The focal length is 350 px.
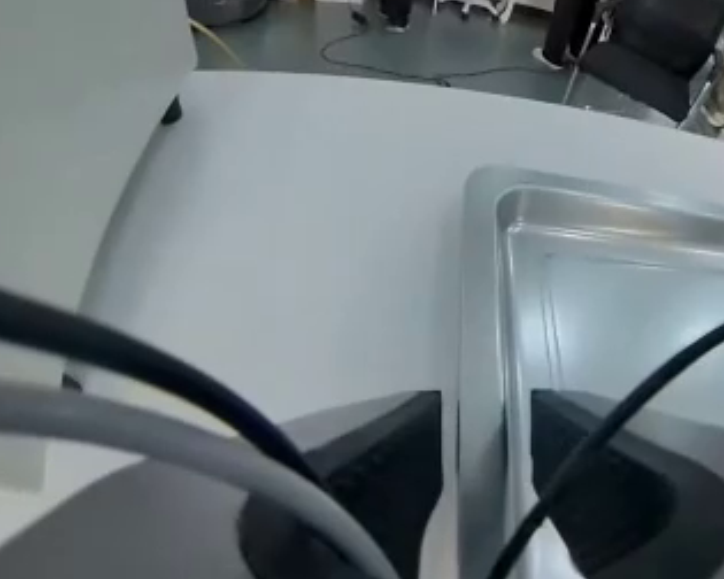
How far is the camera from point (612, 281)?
13.6cm

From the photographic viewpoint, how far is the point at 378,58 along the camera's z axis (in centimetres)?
177.2

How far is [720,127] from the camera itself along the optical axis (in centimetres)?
141.6

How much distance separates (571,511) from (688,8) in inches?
72.39

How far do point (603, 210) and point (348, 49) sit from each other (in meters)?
2.213

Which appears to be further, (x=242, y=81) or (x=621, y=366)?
(x=242, y=81)

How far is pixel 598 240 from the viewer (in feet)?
0.480

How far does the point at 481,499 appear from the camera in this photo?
0.107 meters

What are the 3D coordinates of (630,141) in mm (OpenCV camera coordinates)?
(218, -120, 209)

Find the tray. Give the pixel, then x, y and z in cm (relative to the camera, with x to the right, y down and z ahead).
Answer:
[663,315], at (13.9, 2.0, 12.6)

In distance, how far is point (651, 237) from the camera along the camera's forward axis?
141 mm

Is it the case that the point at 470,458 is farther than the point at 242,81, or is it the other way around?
the point at 242,81

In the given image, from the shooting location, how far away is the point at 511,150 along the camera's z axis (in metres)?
0.206

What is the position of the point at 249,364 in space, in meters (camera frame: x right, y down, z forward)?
(-0.046, 0.030, 0.148)

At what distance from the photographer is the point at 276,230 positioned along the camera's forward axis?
0.181m

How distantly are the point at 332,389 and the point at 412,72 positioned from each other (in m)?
1.999

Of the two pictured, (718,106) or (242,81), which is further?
(718,106)

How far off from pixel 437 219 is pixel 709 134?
8.902 feet
